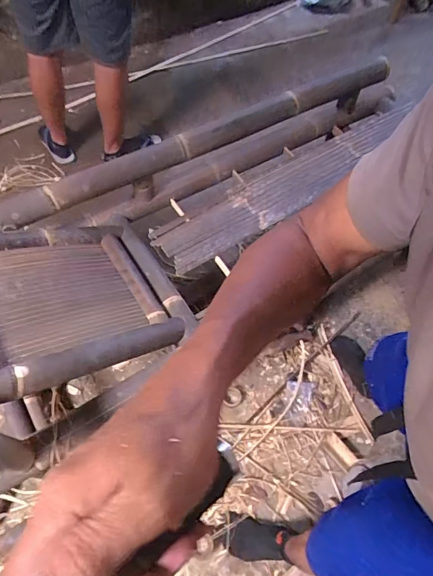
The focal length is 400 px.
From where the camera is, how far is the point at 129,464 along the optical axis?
17.5cm

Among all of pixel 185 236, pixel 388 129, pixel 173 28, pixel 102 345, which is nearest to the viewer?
pixel 102 345

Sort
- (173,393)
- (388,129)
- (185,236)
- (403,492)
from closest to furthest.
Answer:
(173,393) < (403,492) < (185,236) < (388,129)

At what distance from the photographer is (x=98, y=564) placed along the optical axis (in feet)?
0.503

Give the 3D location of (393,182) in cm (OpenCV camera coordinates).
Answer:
(13.2, -7.9, 29.5)

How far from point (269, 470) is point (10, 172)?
1494 mm

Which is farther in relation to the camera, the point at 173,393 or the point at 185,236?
the point at 185,236

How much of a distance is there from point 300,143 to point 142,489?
4.510ft

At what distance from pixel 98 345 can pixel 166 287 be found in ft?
0.849

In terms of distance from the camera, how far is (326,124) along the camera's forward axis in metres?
1.382

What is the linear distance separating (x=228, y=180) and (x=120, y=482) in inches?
49.02

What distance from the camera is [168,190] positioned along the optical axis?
4.032 feet

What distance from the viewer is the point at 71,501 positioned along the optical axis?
0.555 feet

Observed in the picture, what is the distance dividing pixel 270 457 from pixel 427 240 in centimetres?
108.3

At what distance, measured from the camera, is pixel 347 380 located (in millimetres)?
1348

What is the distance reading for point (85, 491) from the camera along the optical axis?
171 millimetres

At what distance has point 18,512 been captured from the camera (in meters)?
1.110

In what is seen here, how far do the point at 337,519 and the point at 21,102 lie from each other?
6.371ft

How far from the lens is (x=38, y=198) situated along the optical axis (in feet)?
3.271

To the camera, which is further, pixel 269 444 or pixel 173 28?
pixel 173 28

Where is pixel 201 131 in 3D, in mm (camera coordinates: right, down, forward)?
(-42, -442, 1127)

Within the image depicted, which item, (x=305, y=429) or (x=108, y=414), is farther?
(x=305, y=429)

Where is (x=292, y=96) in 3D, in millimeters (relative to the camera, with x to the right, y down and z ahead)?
(234, -589, 1225)
